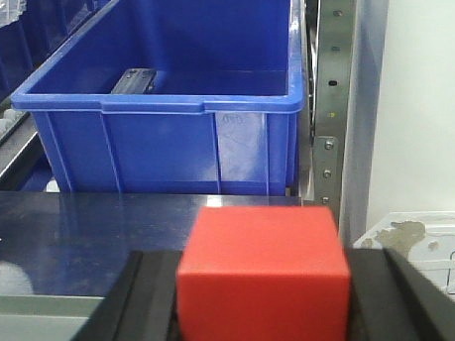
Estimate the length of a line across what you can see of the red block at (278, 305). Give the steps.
True span ~ 3.1 cm
Opposite edges: (176, 305), (348, 305)
Span in pixels = 348 - 176 = 172 px
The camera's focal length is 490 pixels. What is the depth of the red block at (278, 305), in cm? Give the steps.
Depth = focal length * true span / span in pixels = 490 * 3.1 / 172 = 8.8 cm
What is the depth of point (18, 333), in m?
0.436
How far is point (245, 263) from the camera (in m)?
0.088
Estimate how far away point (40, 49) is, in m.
1.083
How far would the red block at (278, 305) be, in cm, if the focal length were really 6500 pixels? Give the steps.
Depth = focal length * true span / span in pixels = 6500 * 3.1 / 172 = 117.2 cm
